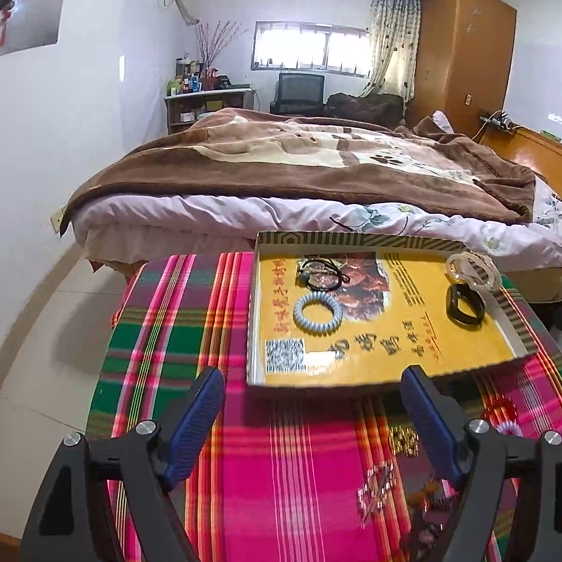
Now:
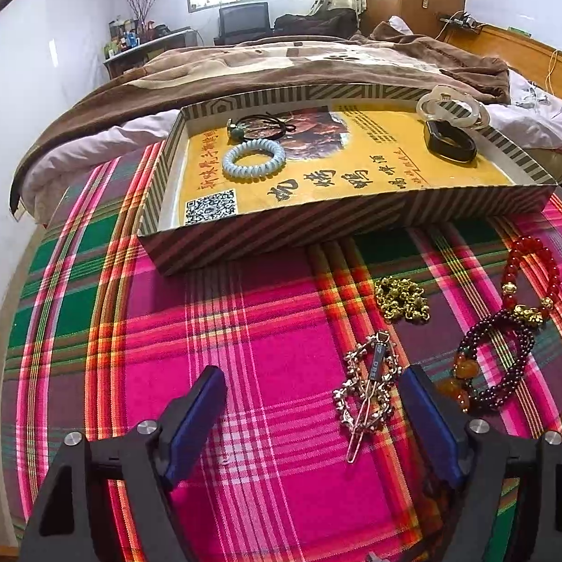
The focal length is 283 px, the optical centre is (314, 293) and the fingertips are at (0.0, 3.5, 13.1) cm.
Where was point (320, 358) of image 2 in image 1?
[351, 472]
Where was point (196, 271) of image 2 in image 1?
[277, 401]
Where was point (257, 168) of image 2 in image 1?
[321, 326]
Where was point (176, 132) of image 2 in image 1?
[255, 262]
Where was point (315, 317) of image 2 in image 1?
[351, 446]
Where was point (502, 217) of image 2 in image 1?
[488, 377]
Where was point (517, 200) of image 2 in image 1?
[501, 368]
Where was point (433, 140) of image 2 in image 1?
[452, 307]
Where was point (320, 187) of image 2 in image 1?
[365, 351]
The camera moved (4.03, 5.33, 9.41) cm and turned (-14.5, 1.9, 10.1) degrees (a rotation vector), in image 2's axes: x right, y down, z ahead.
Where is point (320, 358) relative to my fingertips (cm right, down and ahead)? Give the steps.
In image 1: (351, 472)
Lens distortion: too large to triangulate
Depth ~ 12.8 cm
Right of the camera = (x - centre x) * depth / focal length = (320 - 314) * 12.8 / 283 = 0.3 cm
Down from the camera = (y - centre y) * depth / focal length = (358 - 293) * 12.8 / 283 = 2.9 cm
From the fingertips = (right, down, depth) - fingertips = (0.3, 2.9, 12.8) - (0.0, 3.5, 13.1) = (0.3, -0.6, -0.3) cm
Between the fingers? yes
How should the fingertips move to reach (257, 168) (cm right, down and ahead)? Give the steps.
In image 1: (321, 326)
Lens distortion: too large to triangulate
Depth ~ 19.5 cm
Right of the camera ~ -4.3 cm
Down from the camera ~ -9.4 cm
From the fingertips = (right, down, depth) - fingertips = (-4.3, -9.4, 19.5) - (0.0, 3.5, 13.1) = (-4.3, -12.9, 6.4) cm
Between the fingers? no
